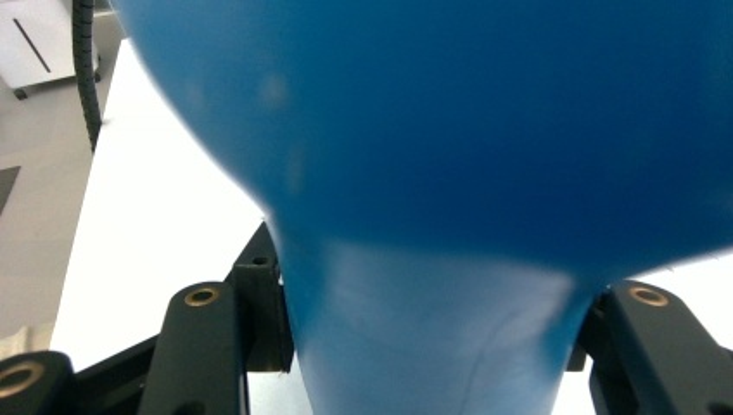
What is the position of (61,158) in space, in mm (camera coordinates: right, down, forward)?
(-1207, -200, 1481)

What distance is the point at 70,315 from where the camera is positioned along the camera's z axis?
0.174 metres

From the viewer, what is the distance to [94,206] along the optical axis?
22.9cm

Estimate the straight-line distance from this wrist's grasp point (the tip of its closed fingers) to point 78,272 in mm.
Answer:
178

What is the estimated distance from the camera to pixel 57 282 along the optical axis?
1.037 metres

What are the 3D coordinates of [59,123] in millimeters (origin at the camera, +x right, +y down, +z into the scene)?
(-1377, -383, 1680)

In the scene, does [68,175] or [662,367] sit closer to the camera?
[662,367]

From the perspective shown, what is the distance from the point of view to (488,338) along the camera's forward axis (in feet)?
0.213

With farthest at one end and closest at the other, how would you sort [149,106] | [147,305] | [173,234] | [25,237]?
[25,237] > [149,106] > [173,234] > [147,305]

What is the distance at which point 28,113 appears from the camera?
1.764 meters

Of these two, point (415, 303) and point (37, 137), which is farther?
point (37, 137)

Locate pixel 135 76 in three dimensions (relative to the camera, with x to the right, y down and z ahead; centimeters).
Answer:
(-22.7, -13.0, 36.9)

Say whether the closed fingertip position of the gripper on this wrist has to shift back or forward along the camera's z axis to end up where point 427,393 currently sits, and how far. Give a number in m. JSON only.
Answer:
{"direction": "back", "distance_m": 0.039}

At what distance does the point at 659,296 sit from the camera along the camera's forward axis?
0.232ft

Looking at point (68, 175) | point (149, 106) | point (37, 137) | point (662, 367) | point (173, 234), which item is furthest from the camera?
point (37, 137)

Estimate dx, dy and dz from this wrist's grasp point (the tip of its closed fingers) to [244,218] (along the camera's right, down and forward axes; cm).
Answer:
(-7.7, -0.2, 10.1)

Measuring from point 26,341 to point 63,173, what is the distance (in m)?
1.438

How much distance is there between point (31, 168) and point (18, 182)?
0.278 ft

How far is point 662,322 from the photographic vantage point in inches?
2.52

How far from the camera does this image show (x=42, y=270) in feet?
3.523

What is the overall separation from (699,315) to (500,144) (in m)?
0.173

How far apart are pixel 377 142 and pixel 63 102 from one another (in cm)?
236.2

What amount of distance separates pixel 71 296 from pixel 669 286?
27.9 centimetres

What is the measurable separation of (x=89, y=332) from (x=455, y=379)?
17.1 cm

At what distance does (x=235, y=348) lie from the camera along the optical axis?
2.34 inches

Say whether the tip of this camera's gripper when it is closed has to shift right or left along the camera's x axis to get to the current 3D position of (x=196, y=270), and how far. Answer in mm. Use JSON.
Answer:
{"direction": "left", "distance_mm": 94}
